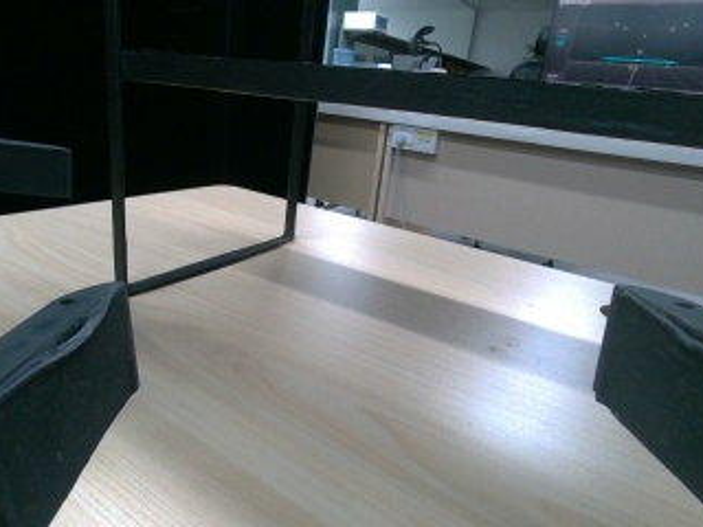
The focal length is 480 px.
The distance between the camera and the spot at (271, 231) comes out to 526 mm.
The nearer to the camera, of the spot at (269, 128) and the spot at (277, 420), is the spot at (277, 420).
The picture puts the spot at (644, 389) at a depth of 84 mm.
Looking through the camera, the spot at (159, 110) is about 1451 mm away.
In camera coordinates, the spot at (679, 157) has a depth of 1393 mm.
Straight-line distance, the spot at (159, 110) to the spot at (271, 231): 1145 mm.
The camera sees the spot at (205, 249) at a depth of 445 mm.
